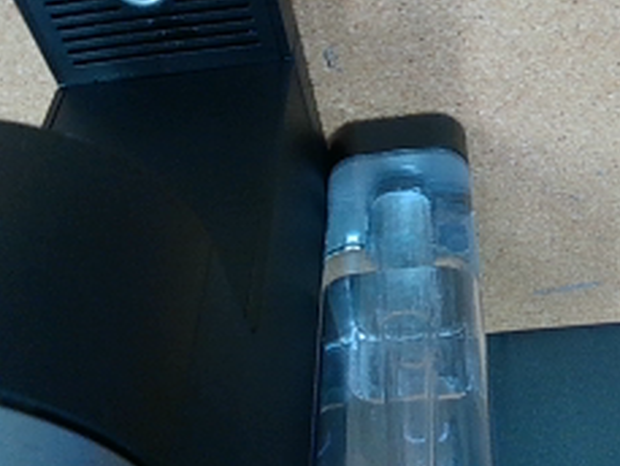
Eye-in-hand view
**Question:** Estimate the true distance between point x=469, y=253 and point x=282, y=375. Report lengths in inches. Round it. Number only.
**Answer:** 6

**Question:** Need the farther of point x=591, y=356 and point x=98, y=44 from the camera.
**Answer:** point x=591, y=356

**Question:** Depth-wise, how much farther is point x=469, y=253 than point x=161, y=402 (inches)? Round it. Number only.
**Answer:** 8

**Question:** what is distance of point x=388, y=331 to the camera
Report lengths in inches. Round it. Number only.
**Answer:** 16

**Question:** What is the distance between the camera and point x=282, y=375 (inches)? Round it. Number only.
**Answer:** 12

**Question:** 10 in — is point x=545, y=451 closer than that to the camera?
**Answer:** Nope

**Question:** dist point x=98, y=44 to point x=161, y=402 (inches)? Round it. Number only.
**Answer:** 10

